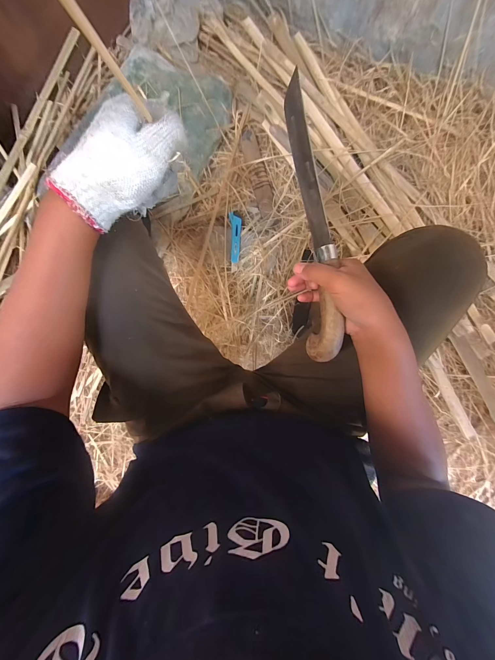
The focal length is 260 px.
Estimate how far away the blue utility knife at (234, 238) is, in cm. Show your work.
Edge pixels: (234, 212), (236, 269)
Real size across the view: about 16.1 cm
Size in pixels = sqrt((236 - 234)^2 + (269 - 212)^2) = 57 px
Depth = focal length * real size / size in pixels = 260 * 16.1 / 57 = 73.4 cm
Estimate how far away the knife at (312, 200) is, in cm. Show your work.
Edge pixels: (297, 69), (325, 362)
Real size across the view: about 39.0 cm
Size in pixels = sqrt((325 - 297)^2 + (362 - 69)^2) = 294 px
Depth = focal length * real size / size in pixels = 260 * 39.0 / 294 = 34.5 cm
